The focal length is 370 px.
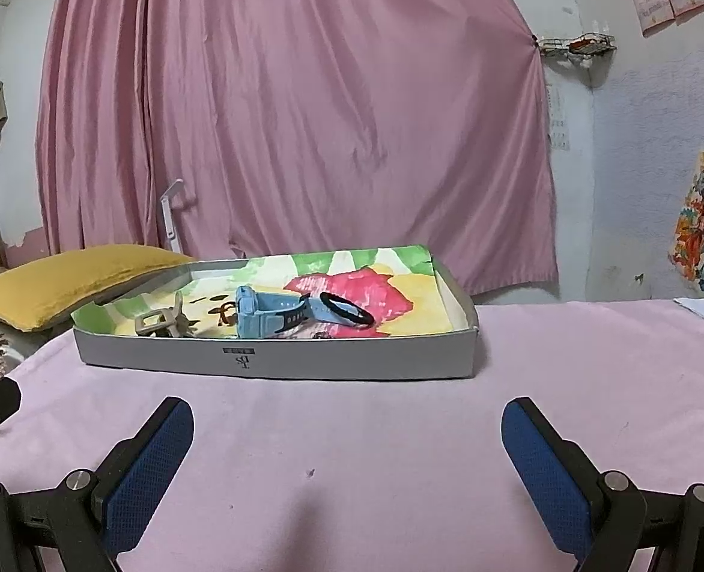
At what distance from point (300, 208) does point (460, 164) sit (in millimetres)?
632

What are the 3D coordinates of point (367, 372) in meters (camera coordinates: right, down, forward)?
(0.010, 0.058, 0.245)

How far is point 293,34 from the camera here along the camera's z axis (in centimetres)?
119.9

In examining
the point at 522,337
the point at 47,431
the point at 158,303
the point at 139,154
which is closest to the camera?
the point at 47,431

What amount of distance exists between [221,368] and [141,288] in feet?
0.717

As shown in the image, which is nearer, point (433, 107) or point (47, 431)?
point (47, 431)

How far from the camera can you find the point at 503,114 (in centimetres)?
118.8

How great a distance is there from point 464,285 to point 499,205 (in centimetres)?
33.6

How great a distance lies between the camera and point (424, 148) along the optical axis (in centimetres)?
127.6

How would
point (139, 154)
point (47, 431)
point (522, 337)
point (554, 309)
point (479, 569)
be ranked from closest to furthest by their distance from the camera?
point (479, 569)
point (47, 431)
point (522, 337)
point (554, 309)
point (139, 154)

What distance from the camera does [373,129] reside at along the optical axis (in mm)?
1291

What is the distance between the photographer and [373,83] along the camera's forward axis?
48.36 inches

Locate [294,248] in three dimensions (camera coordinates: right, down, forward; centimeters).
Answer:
(-23.2, -15.1, 146.5)

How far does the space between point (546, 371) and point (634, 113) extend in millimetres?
1227

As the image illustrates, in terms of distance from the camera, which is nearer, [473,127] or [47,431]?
[47,431]

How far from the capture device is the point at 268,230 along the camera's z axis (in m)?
1.456

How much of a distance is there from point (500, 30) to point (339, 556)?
60.68 inches

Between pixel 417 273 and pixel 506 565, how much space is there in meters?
0.361

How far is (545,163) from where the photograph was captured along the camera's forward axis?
1.215 meters

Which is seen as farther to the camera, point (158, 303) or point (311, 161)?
point (311, 161)

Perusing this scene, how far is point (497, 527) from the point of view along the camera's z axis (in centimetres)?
12.6

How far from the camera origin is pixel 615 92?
3.144 feet

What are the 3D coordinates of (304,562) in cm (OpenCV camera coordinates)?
(-1.8, 11.1, 11.7)
